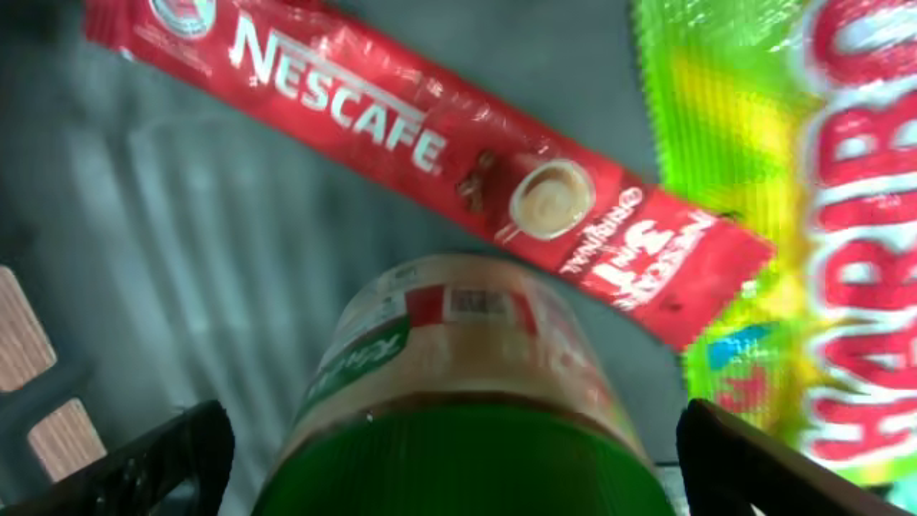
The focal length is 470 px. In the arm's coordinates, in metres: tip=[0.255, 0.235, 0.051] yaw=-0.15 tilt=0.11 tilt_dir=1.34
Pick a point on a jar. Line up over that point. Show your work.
Jar: pixel (456, 344)
Going straight down, the gripper lands at: (455, 340)
Gap right in the picture ~ -0.001 m
Gap up in the picture ~ 0.025 m
Picture right, in the arm's axes = (cos(yaw), sin(yaw)) = (cos(-0.15), sin(-0.15)) = (0.989, -0.149)
Picture up, in the arm's axes = (-sin(yaw), cos(yaw)) = (0.149, 0.989)
Move = gap right * picture right + gap up * picture up = -0.001 * (0.989, -0.149) + 0.025 * (0.149, 0.989) = (0.003, 0.025) m
Goal = tip + move = (0.255, 0.235) + (0.003, 0.025) = (0.258, 0.260) m
Length of the move = sqrt(0.003**2 + 0.025**2) = 0.025 m
Lined up to begin with (within 0.02 m)? 0.025 >= 0.02, so no
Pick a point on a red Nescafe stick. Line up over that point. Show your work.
Red Nescafe stick: pixel (416, 144)
Going straight down, the gripper lands at: (455, 340)
Gap right in the picture ~ -0.010 m
Gap up in the picture ~ 0.052 m
Picture right, in the arm's axes = (cos(yaw), sin(yaw)) = (cos(-0.15), sin(-0.15)) = (0.989, -0.149)
Picture up, in the arm's axes = (-sin(yaw), cos(yaw)) = (0.149, 0.989)
Move = gap right * picture right + gap up * picture up = -0.010 * (0.989, -0.149) + 0.052 * (0.149, 0.989) = (-0.002, 0.053) m
Goal = tip + move = (0.255, 0.235) + (-0.002, 0.053) = (0.253, 0.288) m
Length of the move = sqrt((-0.002)**2 + 0.053**2) = 0.053 m
Lined up to begin with (within 0.02 m)? 0.053 >= 0.02, so no
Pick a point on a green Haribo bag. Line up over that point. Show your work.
Green Haribo bag: pixel (824, 217)
Going straight down, the gripper lands at: (455, 340)
Gap right in the picture ~ 0.077 m
Gap up in the picture ~ 0.040 m
Picture right, in the arm's axes = (cos(yaw), sin(yaw)) = (cos(-0.15), sin(-0.15)) = (0.989, -0.149)
Picture up, in the arm's axes = (-sin(yaw), cos(yaw)) = (0.149, 0.989)
Move = gap right * picture right + gap up * picture up = 0.077 * (0.989, -0.149) + 0.040 * (0.149, 0.989) = (0.082, 0.028) m
Goal = tip + move = (0.255, 0.235) + (0.082, 0.028) = (0.337, 0.263) m
Length of the move = sqrt(0.082**2 + 0.028**2) = 0.087 m
Lined up to begin with (within 0.02 m)? 0.087 >= 0.02, so no
